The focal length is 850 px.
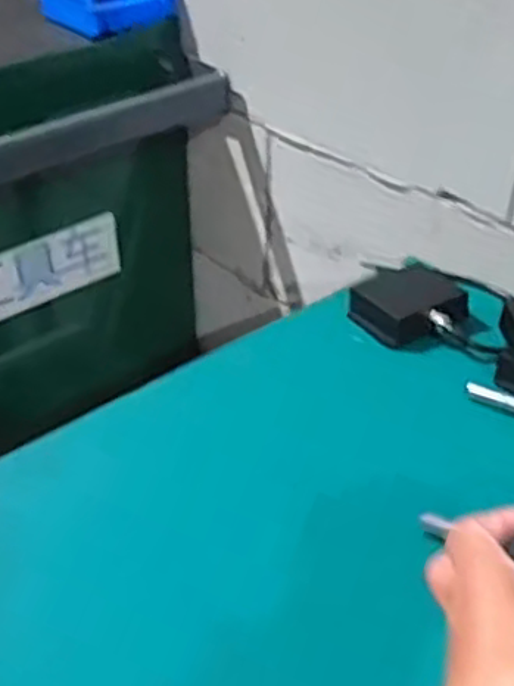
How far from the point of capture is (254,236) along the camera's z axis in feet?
3.366

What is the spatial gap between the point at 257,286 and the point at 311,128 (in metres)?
0.225

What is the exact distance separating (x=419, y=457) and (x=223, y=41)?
525 mm

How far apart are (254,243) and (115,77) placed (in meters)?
0.240

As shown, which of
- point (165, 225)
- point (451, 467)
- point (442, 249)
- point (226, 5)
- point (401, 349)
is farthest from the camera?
point (165, 225)

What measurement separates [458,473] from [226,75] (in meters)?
0.528

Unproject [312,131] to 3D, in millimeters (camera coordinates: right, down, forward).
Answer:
(54, -206, 859)

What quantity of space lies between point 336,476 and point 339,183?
0.384 meters

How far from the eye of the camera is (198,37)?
3.037ft

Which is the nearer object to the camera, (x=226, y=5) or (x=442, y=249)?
(x=442, y=249)

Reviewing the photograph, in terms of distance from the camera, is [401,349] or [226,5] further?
[226,5]

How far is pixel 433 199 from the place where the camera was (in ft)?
2.532

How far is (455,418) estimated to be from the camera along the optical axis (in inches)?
23.80

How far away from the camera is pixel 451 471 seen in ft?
1.879

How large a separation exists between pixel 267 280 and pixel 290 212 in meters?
0.100

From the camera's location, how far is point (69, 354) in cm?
135.8

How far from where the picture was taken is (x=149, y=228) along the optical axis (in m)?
1.249

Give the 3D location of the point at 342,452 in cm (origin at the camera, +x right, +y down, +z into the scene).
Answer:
(5.9, 7.6, 58.3)

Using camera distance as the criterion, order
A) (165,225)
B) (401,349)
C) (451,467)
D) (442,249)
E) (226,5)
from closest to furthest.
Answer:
1. (451,467)
2. (401,349)
3. (442,249)
4. (226,5)
5. (165,225)

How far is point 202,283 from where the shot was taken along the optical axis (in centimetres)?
112.7

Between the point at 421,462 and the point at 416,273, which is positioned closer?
the point at 421,462

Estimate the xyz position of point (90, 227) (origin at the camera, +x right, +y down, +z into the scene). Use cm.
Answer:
(-18.5, -12.7, 95.6)

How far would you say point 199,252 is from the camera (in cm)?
110.6
